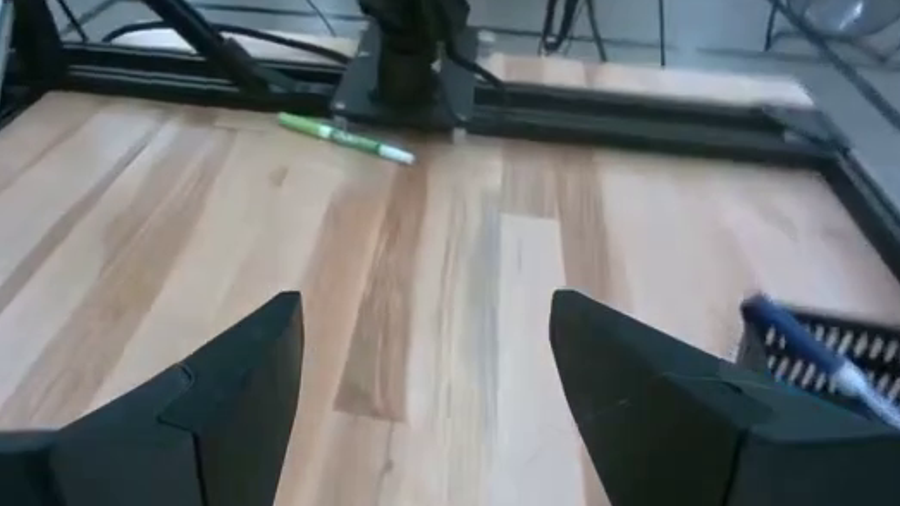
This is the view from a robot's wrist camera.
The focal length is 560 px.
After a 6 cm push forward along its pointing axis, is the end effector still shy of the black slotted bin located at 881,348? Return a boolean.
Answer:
True
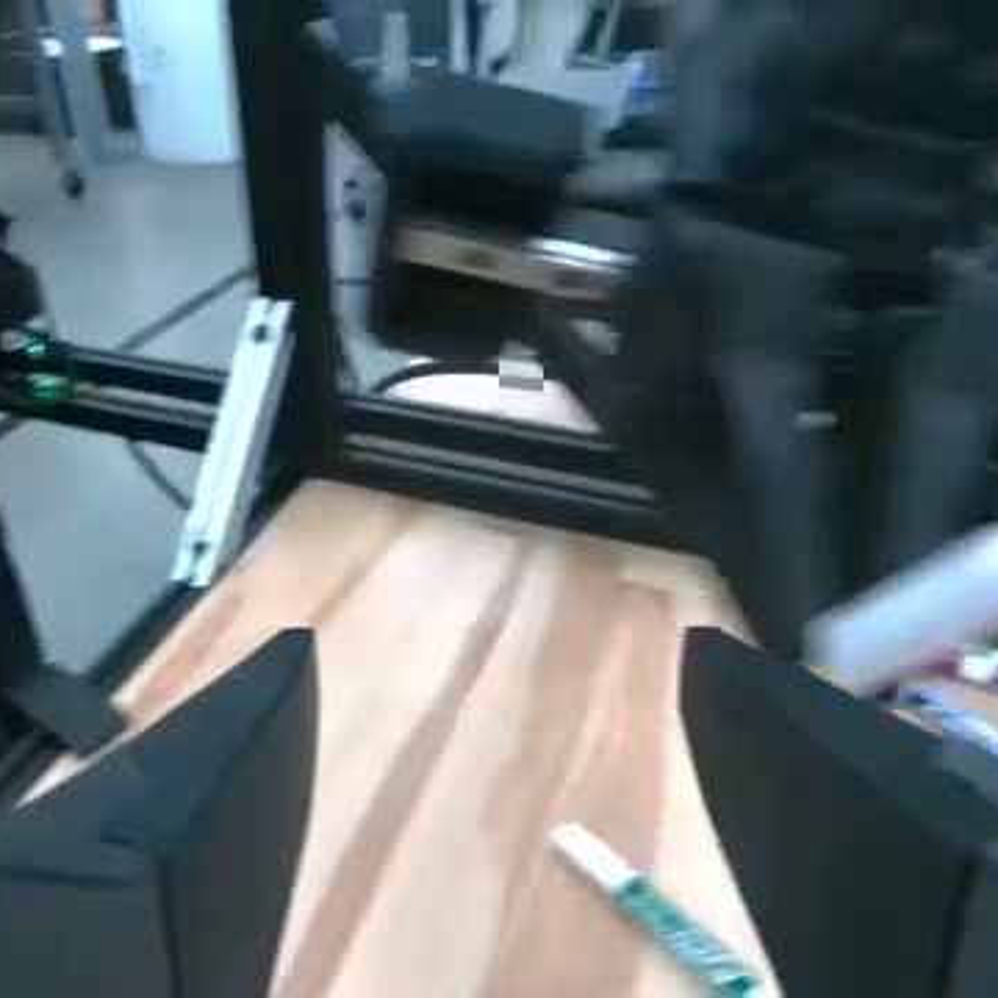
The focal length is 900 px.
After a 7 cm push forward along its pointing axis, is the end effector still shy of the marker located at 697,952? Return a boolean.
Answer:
True
